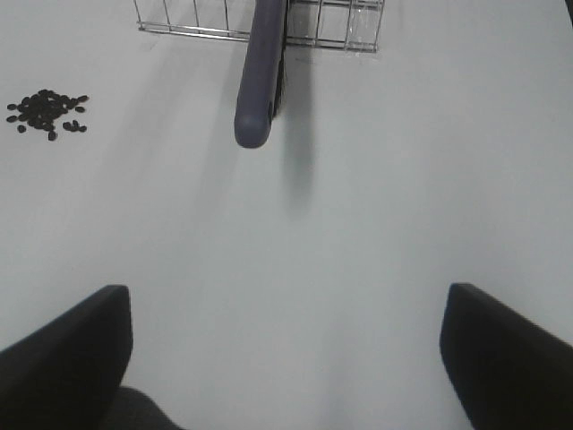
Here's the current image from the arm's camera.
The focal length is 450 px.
### Distance of point <188, 188> from the lens? No need to be exact. Write numbers in words.
Forty-five centimetres.

### distance camera point <119, 305>
No need to be exact. Write numbers in words.
Eleven centimetres.

### Between point <74, 123> and point <415, 356>, which is nearer the lens?
Point <415, 356>.

### Compared with point <545, 176>, is point <440, 15> closer to the camera? Write 1 for yes and 0 for no.
0

